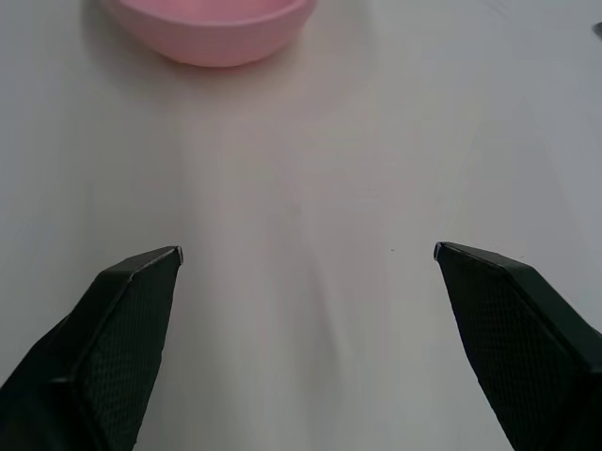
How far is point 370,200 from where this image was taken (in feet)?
0.68

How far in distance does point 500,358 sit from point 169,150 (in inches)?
7.28

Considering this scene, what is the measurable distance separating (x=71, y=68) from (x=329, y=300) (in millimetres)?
201

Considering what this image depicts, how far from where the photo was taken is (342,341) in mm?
178

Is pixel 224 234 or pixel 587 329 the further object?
pixel 224 234

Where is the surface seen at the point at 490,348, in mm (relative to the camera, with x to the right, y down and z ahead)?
(40, 25, 76)

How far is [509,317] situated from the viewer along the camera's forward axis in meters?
0.07

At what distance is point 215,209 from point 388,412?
129 millimetres

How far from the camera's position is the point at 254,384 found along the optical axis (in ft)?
0.55

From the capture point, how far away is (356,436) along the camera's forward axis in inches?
6.45

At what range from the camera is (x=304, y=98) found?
9.00 inches

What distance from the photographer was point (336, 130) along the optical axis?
0.22 metres

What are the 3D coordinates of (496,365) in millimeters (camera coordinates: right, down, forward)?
(40, 28, 74)

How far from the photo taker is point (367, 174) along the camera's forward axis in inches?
8.45

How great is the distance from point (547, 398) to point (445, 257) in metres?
0.04

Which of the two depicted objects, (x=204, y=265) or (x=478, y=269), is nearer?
(x=478, y=269)
